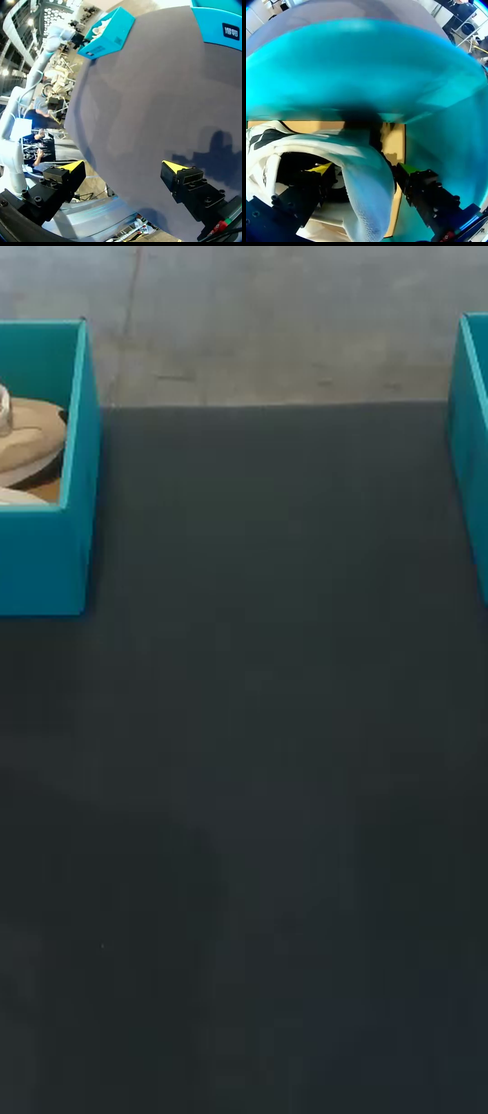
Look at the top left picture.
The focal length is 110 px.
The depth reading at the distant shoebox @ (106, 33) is 384 millimetres.
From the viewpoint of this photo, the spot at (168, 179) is 83 millimetres away.
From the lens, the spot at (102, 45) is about 463 millimetres away.
